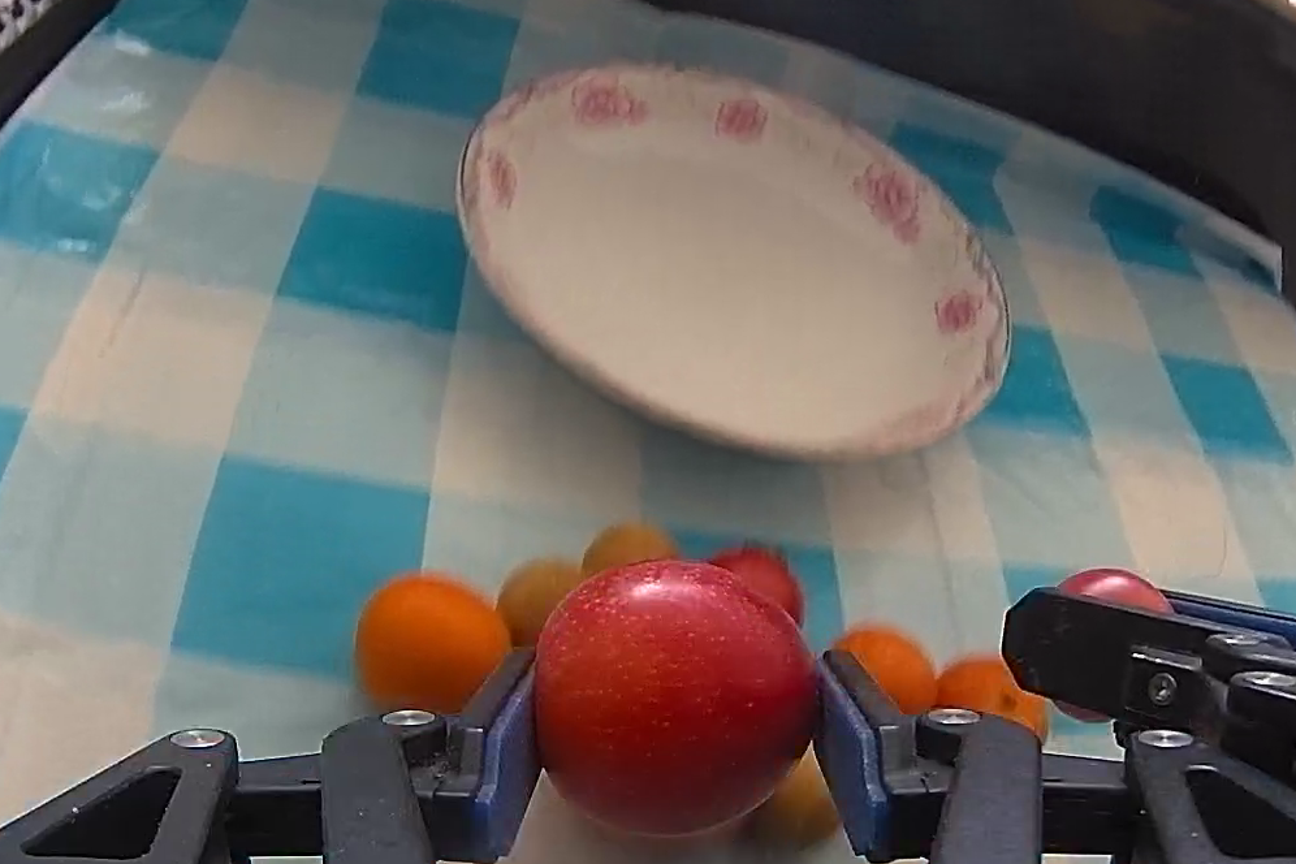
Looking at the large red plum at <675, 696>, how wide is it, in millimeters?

40

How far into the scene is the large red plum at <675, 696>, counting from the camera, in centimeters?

12.9

